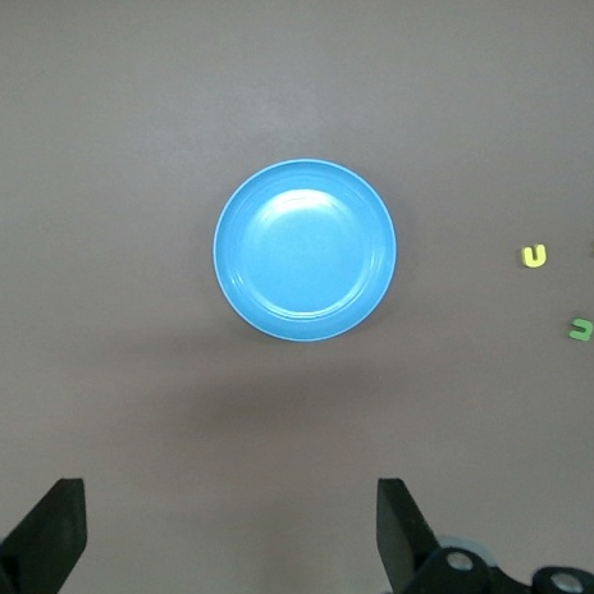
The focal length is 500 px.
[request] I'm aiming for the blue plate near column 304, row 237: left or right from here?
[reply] To grasp the blue plate near column 304, row 237, the jaws have to slide right.
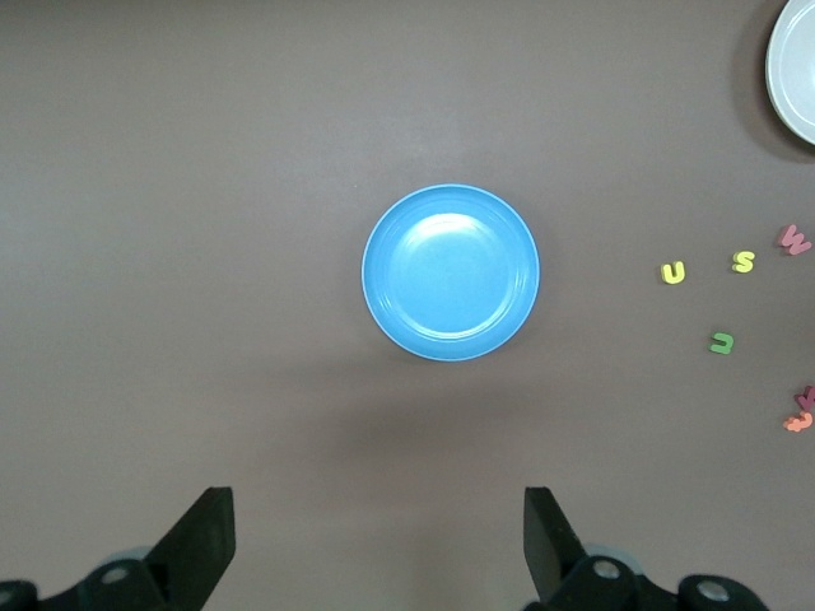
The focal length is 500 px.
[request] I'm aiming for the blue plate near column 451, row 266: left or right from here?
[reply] To grasp the blue plate near column 451, row 266, the jaws have to slide right.
